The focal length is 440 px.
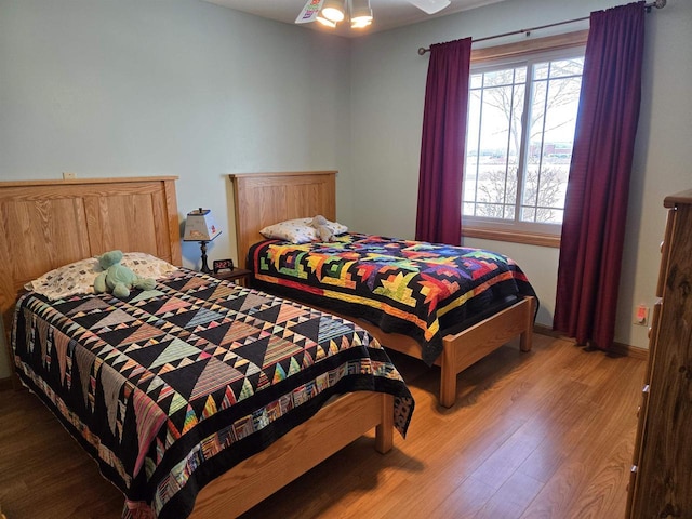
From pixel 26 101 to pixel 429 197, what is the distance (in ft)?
9.67

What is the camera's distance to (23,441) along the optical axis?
2.19 meters

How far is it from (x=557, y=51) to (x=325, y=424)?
3.03 metres

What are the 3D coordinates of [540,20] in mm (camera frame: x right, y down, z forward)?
(1400, -1728, 3168)

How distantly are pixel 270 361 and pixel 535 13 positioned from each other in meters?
3.13

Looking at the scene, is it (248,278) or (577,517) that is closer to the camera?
(577,517)

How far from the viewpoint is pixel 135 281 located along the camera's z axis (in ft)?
8.28

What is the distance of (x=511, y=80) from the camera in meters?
3.47

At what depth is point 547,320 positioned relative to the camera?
3471 mm

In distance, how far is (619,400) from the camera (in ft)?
8.26

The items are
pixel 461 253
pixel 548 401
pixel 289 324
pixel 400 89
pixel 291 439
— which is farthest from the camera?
pixel 400 89

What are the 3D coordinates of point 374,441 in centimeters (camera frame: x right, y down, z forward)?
(14, 90, 218)

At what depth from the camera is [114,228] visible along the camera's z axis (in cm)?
293

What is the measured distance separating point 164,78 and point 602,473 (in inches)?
137

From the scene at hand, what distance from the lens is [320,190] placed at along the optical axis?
4309 millimetres

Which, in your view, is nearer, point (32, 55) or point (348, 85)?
point (32, 55)

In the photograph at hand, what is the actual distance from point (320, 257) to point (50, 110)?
1883 millimetres

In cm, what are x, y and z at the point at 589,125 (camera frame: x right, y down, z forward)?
(165, -90, 297)

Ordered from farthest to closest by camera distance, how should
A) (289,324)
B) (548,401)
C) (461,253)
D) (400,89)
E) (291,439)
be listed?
(400,89) → (461,253) → (548,401) → (289,324) → (291,439)

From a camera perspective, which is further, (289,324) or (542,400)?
(542,400)

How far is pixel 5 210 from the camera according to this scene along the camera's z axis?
248 centimetres

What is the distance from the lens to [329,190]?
14.4 feet

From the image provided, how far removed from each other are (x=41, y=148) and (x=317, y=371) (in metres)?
2.22
